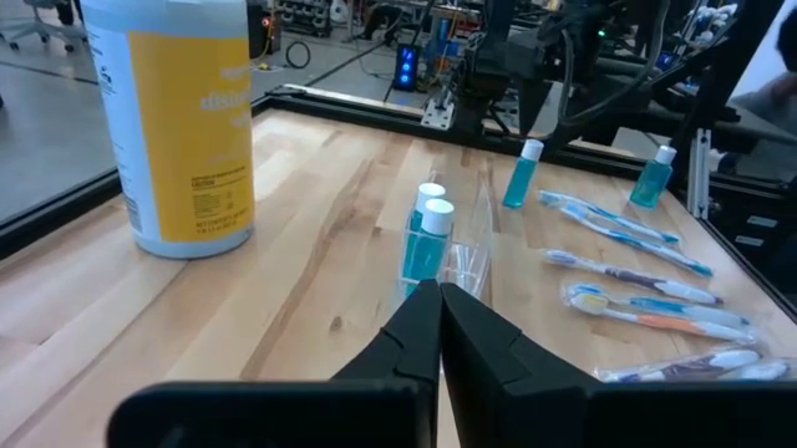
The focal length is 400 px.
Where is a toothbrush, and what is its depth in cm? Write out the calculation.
Pixel: (670, 288)
Edges: (545, 253), (723, 302)
Size in pixels = √((723 - 545)² + (302 - 253)²) = 185 px
Actual size ≈ 19.0 cm
Distance = focal length · actual size / size in pixels = 400 · 19.0 / 185 = 41.1 cm
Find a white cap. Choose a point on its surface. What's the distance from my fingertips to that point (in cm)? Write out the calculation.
Where the fingertips would meet: pixel (439, 298), depth ≈ 11.0 cm
White cap: pixel (438, 213), depth ≈ 31.0 cm
Forward = object depth - fingertip depth = 31.0 - 11.0 = 20.0 cm
Right of the fingertips ≈ 1.8 cm
Down from the fingertips ≈ -3.0 cm
Straight-line distance = √(forward² + right² + down²) = √(20.0² + 1.8² + (-3.0)²) = 20.3 cm
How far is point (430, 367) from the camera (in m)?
0.063
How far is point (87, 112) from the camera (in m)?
2.736
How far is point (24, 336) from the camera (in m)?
0.276
